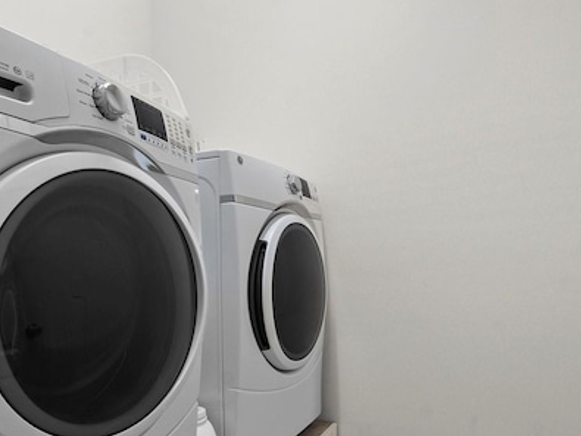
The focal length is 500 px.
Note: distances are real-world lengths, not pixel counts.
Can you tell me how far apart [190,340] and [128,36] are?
1.57 m

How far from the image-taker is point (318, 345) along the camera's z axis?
1728mm

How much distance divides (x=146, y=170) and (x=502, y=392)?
1382 millimetres

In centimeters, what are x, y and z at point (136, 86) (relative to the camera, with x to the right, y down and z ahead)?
(-54, -45, 178)

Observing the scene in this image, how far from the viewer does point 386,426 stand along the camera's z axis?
1782mm

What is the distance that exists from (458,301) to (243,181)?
2.90 feet

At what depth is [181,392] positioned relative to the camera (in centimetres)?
99

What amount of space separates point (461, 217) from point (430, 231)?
0.11 m

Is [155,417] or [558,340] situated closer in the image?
[155,417]

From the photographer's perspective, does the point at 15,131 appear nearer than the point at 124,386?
Yes

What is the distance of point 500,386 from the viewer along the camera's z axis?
5.45 ft

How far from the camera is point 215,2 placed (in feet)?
7.18

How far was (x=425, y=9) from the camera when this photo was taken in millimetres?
1866

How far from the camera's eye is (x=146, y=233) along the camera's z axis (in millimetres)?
918

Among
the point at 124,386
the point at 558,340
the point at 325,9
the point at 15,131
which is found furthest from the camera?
the point at 325,9

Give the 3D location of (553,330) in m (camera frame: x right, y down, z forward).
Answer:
(0.85, 0.37, 1.62)

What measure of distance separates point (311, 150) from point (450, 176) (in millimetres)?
529

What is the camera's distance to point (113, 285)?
33.1 inches

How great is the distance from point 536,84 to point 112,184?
1454 millimetres

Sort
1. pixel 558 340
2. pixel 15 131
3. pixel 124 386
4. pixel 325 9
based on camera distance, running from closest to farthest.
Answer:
pixel 15 131
pixel 124 386
pixel 558 340
pixel 325 9

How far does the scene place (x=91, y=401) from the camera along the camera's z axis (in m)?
0.79

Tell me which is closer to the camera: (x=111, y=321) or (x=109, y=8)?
(x=111, y=321)

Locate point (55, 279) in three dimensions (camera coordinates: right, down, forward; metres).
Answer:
(-0.35, 0.09, 0.75)
